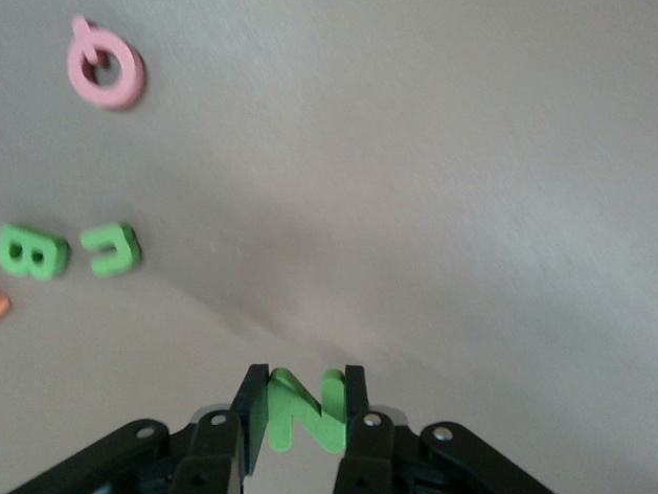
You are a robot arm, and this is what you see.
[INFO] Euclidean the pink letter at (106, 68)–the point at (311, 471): 25 centimeters
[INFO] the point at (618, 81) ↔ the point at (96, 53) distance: 24 centimeters
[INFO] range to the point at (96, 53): 18 centimeters
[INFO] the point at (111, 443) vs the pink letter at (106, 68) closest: the point at (111, 443)
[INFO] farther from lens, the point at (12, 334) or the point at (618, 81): the point at (12, 334)
